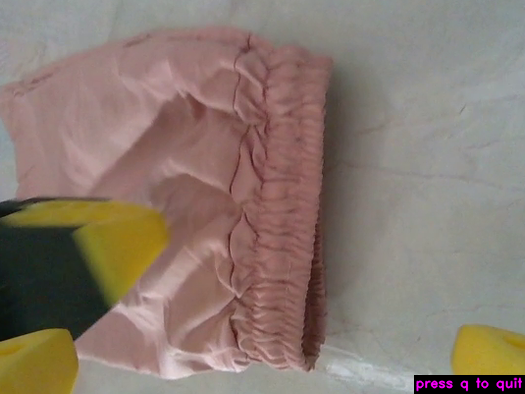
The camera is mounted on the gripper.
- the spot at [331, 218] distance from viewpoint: 204 mm
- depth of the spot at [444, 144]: 164 mm
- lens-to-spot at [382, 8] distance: 178 mm
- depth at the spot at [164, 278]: 225 mm
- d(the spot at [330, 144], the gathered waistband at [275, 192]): 45 mm
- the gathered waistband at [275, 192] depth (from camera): 177 mm
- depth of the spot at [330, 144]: 201 mm
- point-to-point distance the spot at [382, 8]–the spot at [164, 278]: 182 mm
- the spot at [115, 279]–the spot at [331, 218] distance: 111 mm
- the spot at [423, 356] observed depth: 175 mm
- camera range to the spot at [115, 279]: 154 mm
